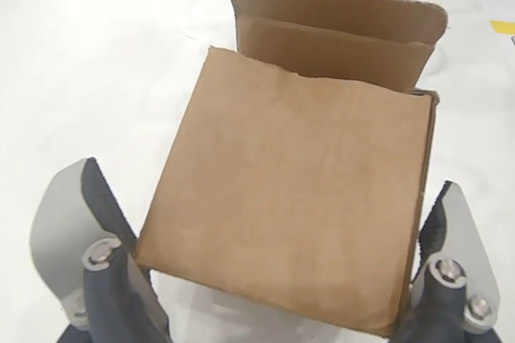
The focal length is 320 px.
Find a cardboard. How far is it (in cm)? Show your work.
Location: (289, 192)
Opposite edges: (182, 120), (425, 174)
Apparent span = sqrt((425 - 182)**2 + (174 - 120)**2) = 249 px
Physical span ~ 8.9 cm
Distance = focal length * physical span / apparent span = 320 * 8.9 / 249 = 11.4 cm
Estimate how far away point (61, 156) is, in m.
0.205
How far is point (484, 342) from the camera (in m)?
0.075
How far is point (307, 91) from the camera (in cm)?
12.0
